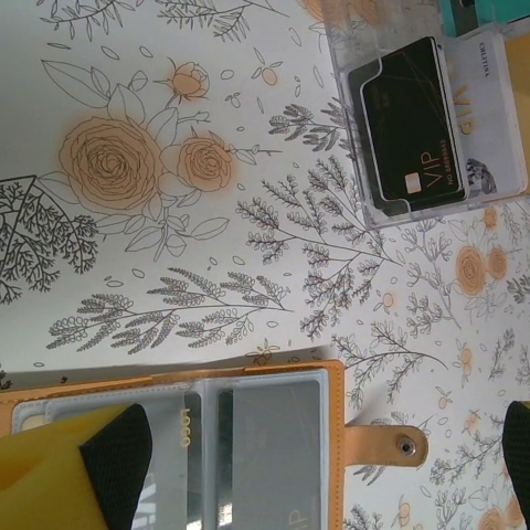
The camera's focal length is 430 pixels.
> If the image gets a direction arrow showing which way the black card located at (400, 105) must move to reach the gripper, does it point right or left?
Left.
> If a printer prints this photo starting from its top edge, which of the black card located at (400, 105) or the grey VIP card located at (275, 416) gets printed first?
The black card.
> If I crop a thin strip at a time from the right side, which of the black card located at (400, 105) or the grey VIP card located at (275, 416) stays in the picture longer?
The grey VIP card.
